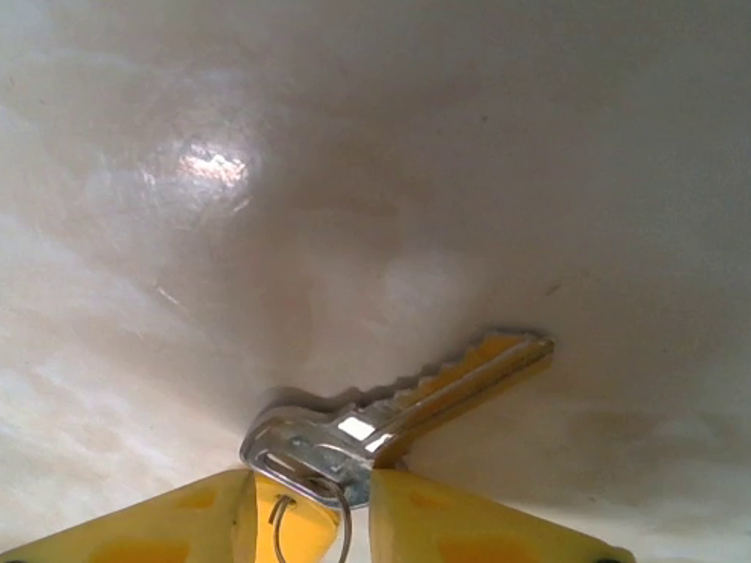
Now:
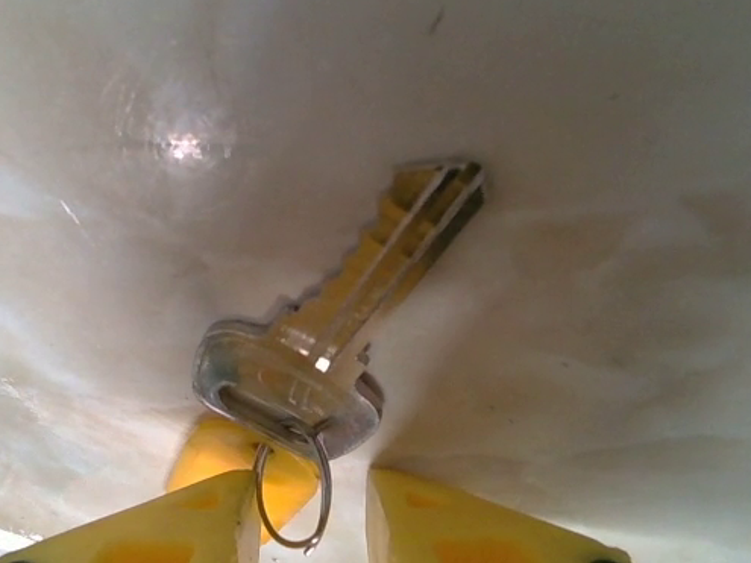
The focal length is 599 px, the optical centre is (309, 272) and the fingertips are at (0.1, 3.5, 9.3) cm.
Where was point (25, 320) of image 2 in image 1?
[131, 405]
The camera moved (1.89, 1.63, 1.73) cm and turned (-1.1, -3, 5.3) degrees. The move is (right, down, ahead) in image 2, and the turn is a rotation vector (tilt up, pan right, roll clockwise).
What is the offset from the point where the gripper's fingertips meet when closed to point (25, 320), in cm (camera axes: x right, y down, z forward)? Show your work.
Match in image 1: (131, 405)
Lens distortion: small
Without the rotation = (131, 405) rotated by (1.1, 3, -5.3) degrees = (177, 405)
Parallax in x = 177 − 25 = 152 px
Pixels from centre = 177 − 309 = -132 px
Depth = (focal length × move right − pixels from centre × move ahead) / parallax = (599 × 1.89 − (-132) × 1.73) / 152 = (1132.11 − (-228.36)) / 152 = 1360.47 / 152 = 9.0 cm
Right of the camera = (x − centre x) × depth / focal length = (25 − 309) × 9.0 / 599 = -4.3 cm
Down from the camera = (y − centre y) × depth / focal length = (320 − 272) × 9.0 / 599 = 0.7 cm
From the fingertips = (right, down, depth) − fingertips = (-4.3, 0.7, 9.0) − (0.1, 3.5, 9.3) = (-4.4, -2.8, -0.3) cm
Would the fingertips close on that exact spot? no
